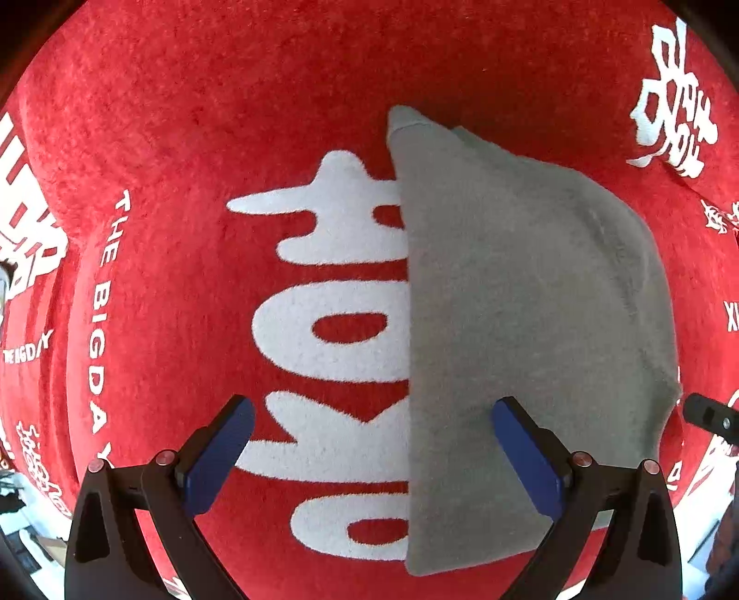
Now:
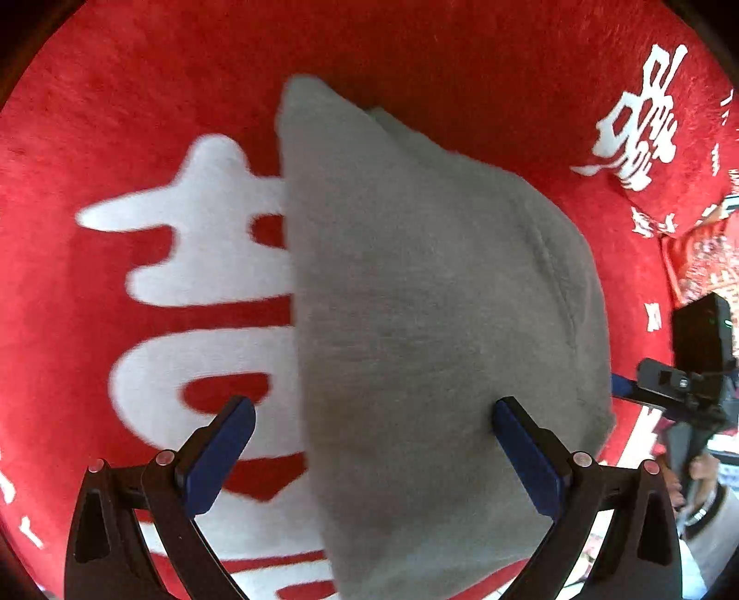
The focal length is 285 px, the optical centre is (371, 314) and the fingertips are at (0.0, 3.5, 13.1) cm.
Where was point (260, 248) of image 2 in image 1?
[380, 227]
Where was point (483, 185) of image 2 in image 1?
[546, 179]
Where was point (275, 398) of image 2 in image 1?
[388, 333]
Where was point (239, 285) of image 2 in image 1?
[365, 251]
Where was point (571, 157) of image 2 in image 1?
[622, 150]
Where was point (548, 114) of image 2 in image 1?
[587, 111]
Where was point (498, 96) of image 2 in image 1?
[543, 104]
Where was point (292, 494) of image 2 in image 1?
[392, 416]
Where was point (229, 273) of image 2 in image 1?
[356, 243]
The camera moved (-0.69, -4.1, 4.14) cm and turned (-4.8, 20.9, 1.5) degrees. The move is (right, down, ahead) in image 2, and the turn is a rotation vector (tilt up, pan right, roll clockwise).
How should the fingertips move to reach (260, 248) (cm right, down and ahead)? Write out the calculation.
Same point in image 1: (380, 227)
Lens distortion: small
Corrected for the turn = (380, 227) rotated by (4.8, -20.9, -1.5) degrees = (268, 195)
Parallax in y = 195 − 248 = -53 px
Pixels from centre = 195 − 314 = -119 px
Depth = (focal length × move down − pixels from centre × move ahead) ÷ parallax = (285 × (-4.1) − (-119) × 4.14) ÷ (-53) = (-1168.5 − (-492.66)) ÷ (-53) = -675.84 ÷ (-53) = 12.8 cm
Right of the camera ≈ -5.4 cm
Down from the camera ≈ -3.2 cm
Offset = (right, down, depth) − fingertips = (-5.4, -3.2, 12.8) − (0.0, 3.5, 13.1) = (-5.4, -6.7, -0.3) cm
Would the fingertips close on that exact spot? no
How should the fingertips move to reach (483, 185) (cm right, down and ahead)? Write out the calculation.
Same point in image 1: (546, 179)
Lens distortion: too large to triangulate
Depth ≈ 13.9 cm
Right of the camera ≈ 6.3 cm
Down from the camera ≈ -7.3 cm
Offset = (right, down, depth) − fingertips = (6.3, -7.3, 13.9) − (0.0, 3.5, 13.1) = (6.3, -10.8, 0.8) cm
Would the fingertips close on that exact spot? no
